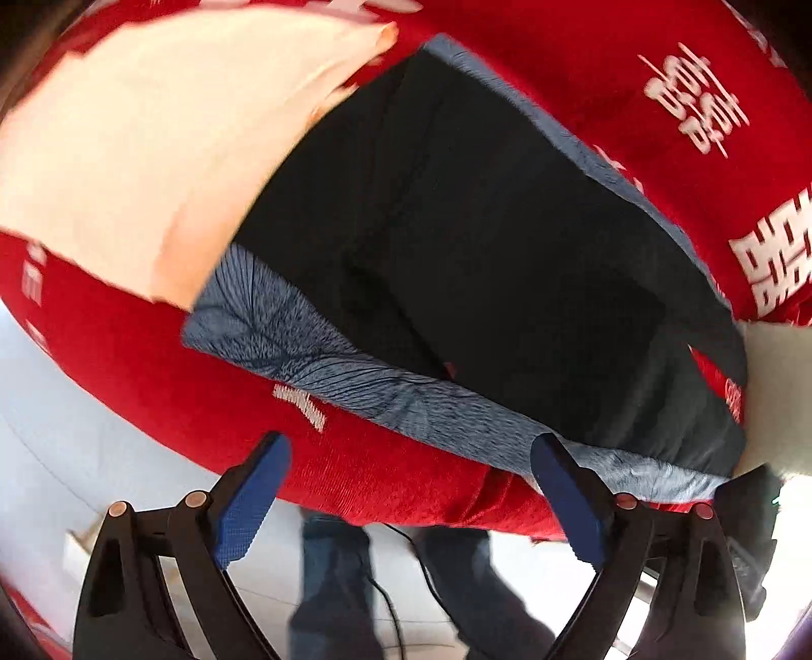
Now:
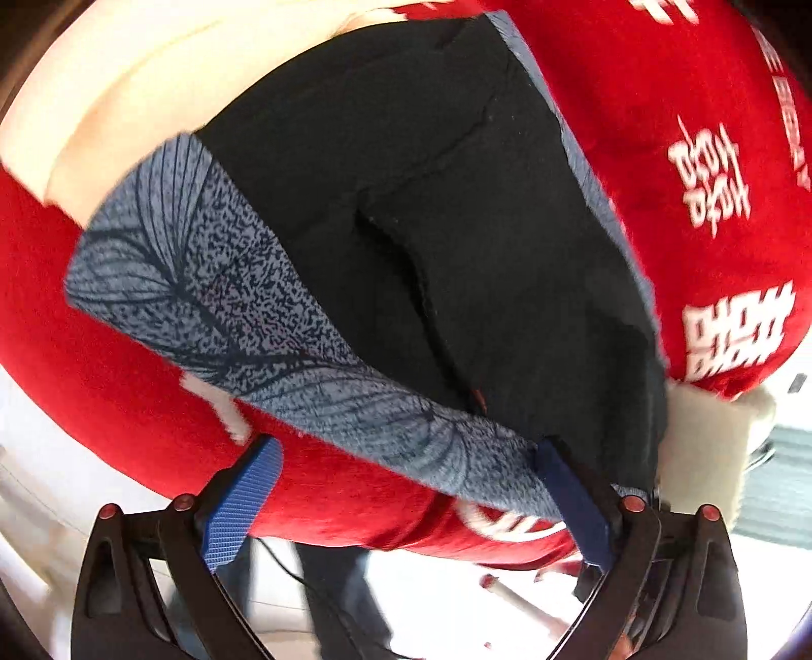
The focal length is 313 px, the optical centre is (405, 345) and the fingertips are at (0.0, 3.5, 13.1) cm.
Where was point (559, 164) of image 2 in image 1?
[537, 151]
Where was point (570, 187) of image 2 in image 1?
[557, 167]
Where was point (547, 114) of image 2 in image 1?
[512, 110]
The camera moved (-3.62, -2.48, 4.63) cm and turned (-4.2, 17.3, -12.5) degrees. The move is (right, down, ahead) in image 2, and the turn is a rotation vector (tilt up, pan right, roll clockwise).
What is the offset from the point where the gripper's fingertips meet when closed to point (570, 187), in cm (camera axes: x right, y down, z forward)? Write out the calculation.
In image 1: (557, 167)
Lens distortion: too large to triangulate
Estimated depth ≈ 21.3 cm
Right of the camera ≈ 14.0 cm
Down from the camera ≈ -13.4 cm
From the fingertips = (right, down, depth) - fingertips = (14.0, -13.4, 21.3) - (0.0, 3.5, 13.1) = (14.0, -16.9, 8.2) cm
Between the fingers? no
